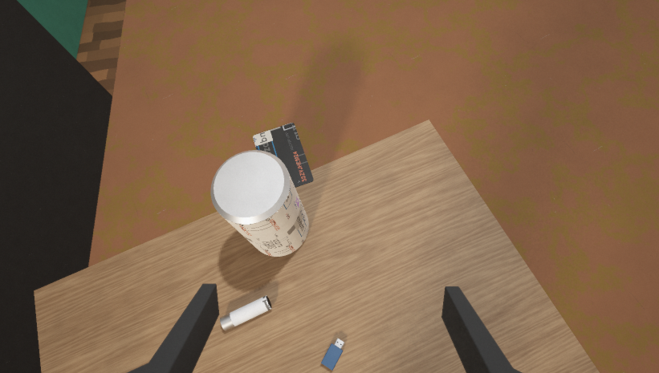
The estimated depth of the plug located at (333, 354) from the camera is 13.7 inches.
The camera's distance to the spot at pixel (306, 162) is greater than its distance to the can located at (261, 202) by 5.8 inches.
The Euclidean distance from the battery located at (246, 313) to the can located at (261, 202) measures 5.4 inches.
